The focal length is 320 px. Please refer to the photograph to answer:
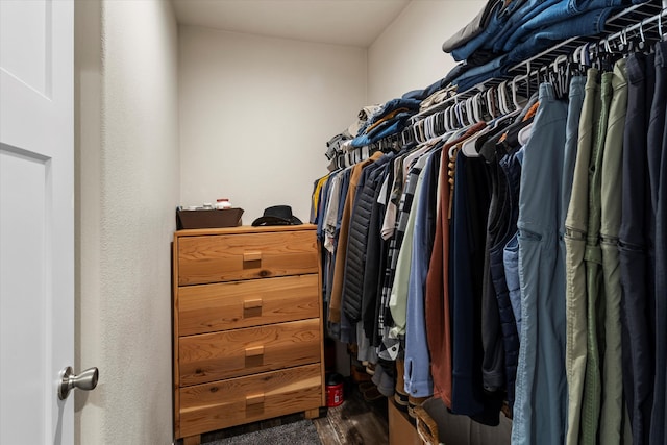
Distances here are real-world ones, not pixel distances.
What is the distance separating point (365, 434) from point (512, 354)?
1.32 metres

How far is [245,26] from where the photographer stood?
2227 millimetres

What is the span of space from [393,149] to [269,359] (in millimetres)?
1305

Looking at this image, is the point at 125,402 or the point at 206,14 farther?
the point at 206,14

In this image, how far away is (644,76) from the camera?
0.54m

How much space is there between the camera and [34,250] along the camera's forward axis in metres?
0.52

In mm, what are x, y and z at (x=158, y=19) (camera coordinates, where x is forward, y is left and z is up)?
(1406, 772, 898)

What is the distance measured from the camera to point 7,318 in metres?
0.45

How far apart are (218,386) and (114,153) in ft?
4.49

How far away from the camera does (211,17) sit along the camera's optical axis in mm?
2107

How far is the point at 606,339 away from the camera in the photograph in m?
0.58

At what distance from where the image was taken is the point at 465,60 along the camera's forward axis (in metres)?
1.00

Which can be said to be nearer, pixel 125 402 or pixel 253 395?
pixel 125 402

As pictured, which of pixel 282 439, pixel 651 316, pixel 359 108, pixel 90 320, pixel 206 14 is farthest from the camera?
pixel 359 108

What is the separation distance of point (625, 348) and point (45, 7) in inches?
45.9

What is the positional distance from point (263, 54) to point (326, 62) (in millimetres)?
491

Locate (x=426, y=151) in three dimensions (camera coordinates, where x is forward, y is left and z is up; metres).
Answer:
(1.08, -0.32, 0.24)

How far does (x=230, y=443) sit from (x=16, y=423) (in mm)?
1501

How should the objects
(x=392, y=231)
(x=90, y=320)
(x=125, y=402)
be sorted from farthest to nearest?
(x=392, y=231), (x=125, y=402), (x=90, y=320)

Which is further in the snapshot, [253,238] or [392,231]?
[253,238]

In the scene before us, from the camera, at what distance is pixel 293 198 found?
2449mm

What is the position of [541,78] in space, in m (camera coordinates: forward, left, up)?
(0.84, -0.55, 0.38)

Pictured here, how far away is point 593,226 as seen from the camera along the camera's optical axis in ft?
1.95
